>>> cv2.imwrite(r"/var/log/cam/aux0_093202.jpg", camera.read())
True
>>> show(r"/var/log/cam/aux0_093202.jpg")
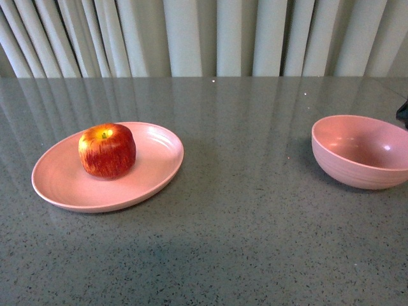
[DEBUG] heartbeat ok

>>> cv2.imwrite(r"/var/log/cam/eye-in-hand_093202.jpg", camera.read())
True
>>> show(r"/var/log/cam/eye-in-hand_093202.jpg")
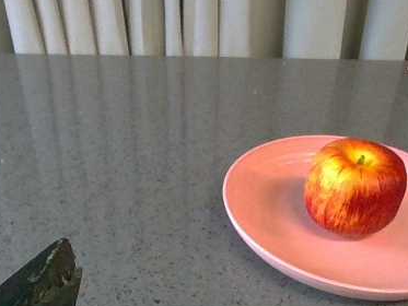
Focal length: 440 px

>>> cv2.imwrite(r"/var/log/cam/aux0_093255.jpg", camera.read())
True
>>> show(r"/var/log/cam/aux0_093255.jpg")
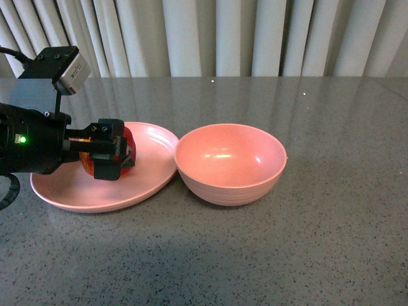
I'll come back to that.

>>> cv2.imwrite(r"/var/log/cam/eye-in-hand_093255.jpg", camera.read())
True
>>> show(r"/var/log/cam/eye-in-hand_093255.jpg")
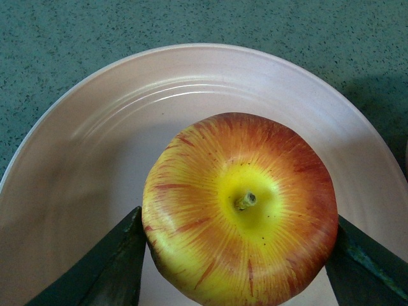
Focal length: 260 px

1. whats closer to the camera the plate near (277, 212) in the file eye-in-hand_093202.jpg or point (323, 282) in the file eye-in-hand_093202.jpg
Point (323, 282) in the file eye-in-hand_093202.jpg
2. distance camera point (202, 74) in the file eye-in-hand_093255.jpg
16.1 centimeters
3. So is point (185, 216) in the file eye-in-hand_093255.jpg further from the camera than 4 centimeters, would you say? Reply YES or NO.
YES
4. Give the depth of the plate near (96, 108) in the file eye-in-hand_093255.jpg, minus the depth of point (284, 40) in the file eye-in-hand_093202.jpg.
-59.6 centimeters
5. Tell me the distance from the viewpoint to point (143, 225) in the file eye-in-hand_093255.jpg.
8.2 centimeters
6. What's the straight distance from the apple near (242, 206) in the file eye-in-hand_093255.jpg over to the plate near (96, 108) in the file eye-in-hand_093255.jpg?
10.4 centimeters
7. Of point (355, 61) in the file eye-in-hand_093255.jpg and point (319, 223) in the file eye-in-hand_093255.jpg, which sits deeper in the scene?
Point (355, 61) in the file eye-in-hand_093255.jpg
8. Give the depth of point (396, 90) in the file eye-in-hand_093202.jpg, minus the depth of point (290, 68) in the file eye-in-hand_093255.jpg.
45.9 centimeters
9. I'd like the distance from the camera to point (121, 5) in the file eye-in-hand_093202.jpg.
69.4 centimeters
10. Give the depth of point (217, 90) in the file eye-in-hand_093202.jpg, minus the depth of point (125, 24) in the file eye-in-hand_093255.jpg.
40.7 centimeters
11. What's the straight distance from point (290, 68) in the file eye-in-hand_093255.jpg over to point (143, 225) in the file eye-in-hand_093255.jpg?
12.8 centimeters
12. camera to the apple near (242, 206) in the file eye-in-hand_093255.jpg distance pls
8.0 centimeters
